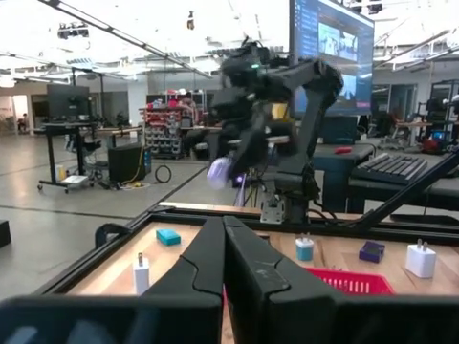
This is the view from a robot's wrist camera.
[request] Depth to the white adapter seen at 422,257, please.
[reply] around 0.522m
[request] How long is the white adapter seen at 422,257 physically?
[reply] around 0.060m
